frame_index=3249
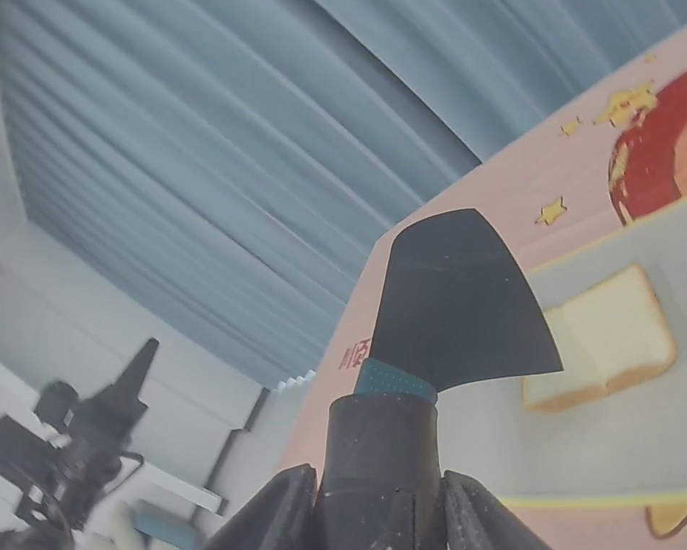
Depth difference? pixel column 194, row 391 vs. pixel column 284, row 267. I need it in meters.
1.24 m
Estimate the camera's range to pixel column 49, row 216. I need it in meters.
2.63 m
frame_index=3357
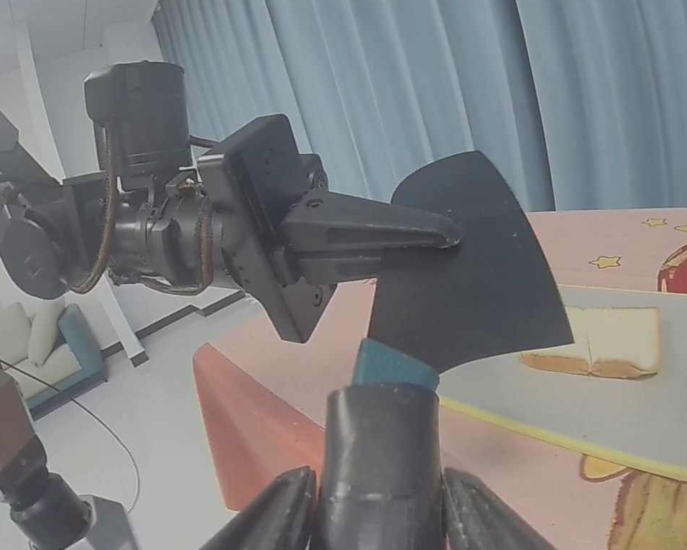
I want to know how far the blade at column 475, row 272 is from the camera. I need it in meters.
0.14 m
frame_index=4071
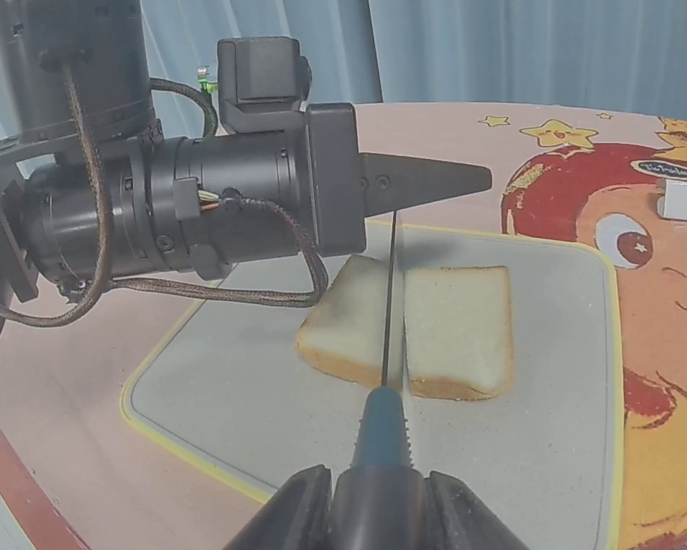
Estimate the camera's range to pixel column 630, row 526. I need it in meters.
0.10 m
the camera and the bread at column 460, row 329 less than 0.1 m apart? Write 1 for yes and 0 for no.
0
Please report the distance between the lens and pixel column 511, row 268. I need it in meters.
0.21 m
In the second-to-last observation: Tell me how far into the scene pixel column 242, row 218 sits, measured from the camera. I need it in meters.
0.15 m
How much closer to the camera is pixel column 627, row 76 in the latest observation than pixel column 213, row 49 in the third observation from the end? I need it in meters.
0.46 m
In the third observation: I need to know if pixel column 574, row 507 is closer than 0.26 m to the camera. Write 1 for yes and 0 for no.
1
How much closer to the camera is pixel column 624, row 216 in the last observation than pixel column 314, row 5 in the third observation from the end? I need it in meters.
0.69 m
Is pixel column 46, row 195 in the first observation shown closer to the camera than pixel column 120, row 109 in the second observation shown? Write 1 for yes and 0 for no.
0
